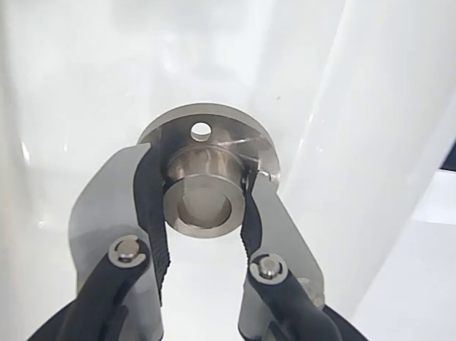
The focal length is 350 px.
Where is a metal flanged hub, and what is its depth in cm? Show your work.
Location: (213, 147)
Opposite edges: (193, 105), (235, 228)
Apparent size = sqrt((235 - 193)**2 + (228 - 105)**2) = 130 px
Physical size ~ 5.1 cm
Depth = focal length * physical size / apparent size = 350 * 5.1 / 130 = 13.7 cm
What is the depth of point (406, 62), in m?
0.192
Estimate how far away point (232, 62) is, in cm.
18.9
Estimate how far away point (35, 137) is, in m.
0.212
